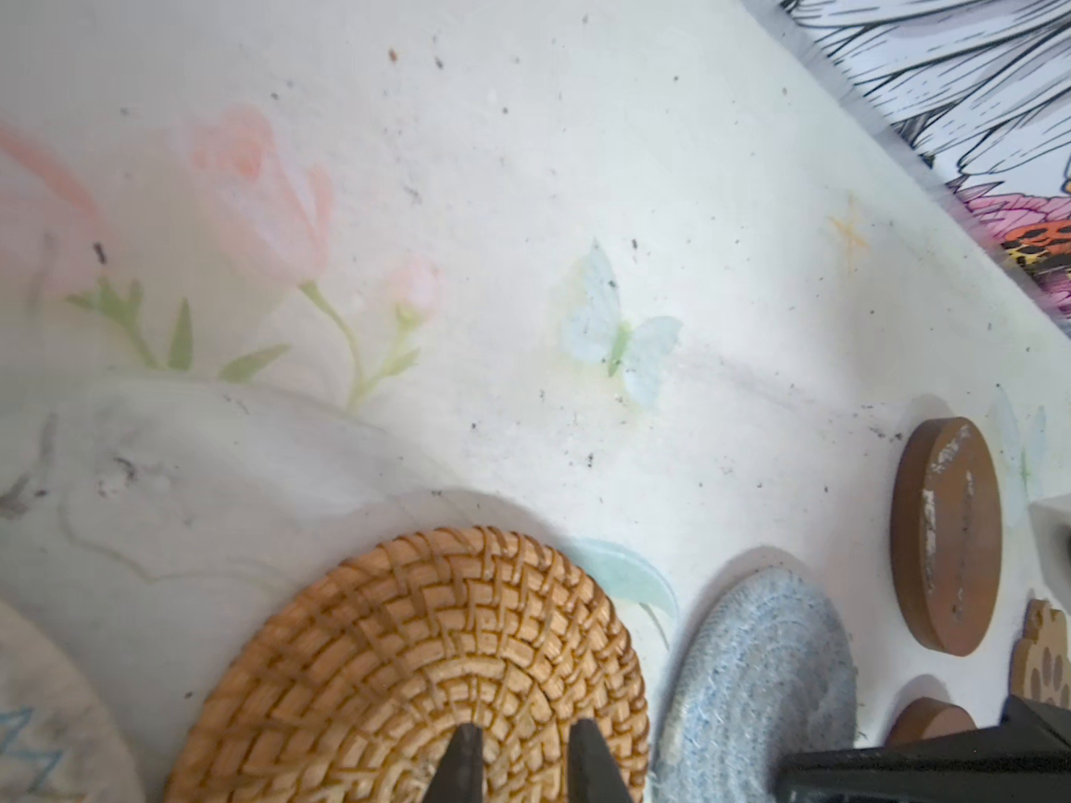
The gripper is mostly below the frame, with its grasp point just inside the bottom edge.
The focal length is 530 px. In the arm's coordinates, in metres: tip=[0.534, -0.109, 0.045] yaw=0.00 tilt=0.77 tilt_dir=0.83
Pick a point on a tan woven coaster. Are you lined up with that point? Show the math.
Tan woven coaster: pixel (460, 626)
Spot straight below the gripper: (463, 716)
Offset right in the picture: about -0.002 m
Offset up in the picture: about 0.018 m
Picture right, in the arm's axes = (cos(yaw), sin(yaw)) = (cos(0.00), sin(0.00)) = (1.000, 0.000)
Picture up, in the arm's axes = (-sin(yaw), cos(yaw)) = (0.000, 1.000)
Move = offset right * picture right + offset up * picture up = -0.002 * (1.000, 0.000) + 0.018 * (0.000, 1.000) = (-0.002, 0.018) m
Target = tip + move = (0.534, -0.109) + (-0.002, 0.018) = (0.532, -0.091) m
Distance to move = sqrt((-0.002)^2 + 0.018^2) = 0.018 m
Lined up (within 0.02 m)? 0.018 < 0.02, so yes
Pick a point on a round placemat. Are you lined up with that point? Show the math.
Round placemat: pixel (764, 689)
Spot straight below the gripper: (463, 716)
Offset right in the picture: about 0.109 m
Offset up in the picture: about -0.015 m, ignoring height (the point only appears above the landing spot because of the viewpoint)
Picture right, in the arm's axes = (cos(yaw), sin(yaw)) = (cos(0.00), sin(0.00)) = (1.000, 0.000)
Picture up, in the arm's axes = (-sin(yaw), cos(yaw)) = (0.000, 1.000)
Move = offset right * picture right + offset up * picture up = 0.109 * (1.000, 0.000) + (-0.015) * (0.000, 1.000) = (0.109, -0.015) m
Target = tip + move = (0.534, -0.109) + (0.109, -0.015) = (0.643, -0.124) m
Distance to move = sqrt(0.109^2 + (-0.015)^2) = 0.110 m
Lined up (within 0.02 m)? 0.110 >= 0.02, so no
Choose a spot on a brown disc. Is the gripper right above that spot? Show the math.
Brown disc: pixel (948, 515)
Spot straight below the gripper: (463, 716)
Offset right in the picture: about 0.253 m
Offset up in the picture: about 0.034 m
Picture right, in the arm's axes = (cos(yaw), sin(yaw)) = (cos(0.00), sin(0.00)) = (1.000, 0.000)
Picture up, in the arm's axes = (-sin(yaw), cos(yaw)) = (0.000, 1.000)
Move = offset right * picture right + offset up * picture up = 0.253 * (1.000, 0.000) + 0.034 * (0.000, 1.000) = (0.253, 0.034) m
Target = tip + move = (0.534, -0.109) + (0.253, 0.034) = (0.787, -0.075) m
Distance to move = sqrt(0.253^2 + 0.034^2) = 0.255 m
Lined up (within 0.02 m)? 0.255 >= 0.02, so no
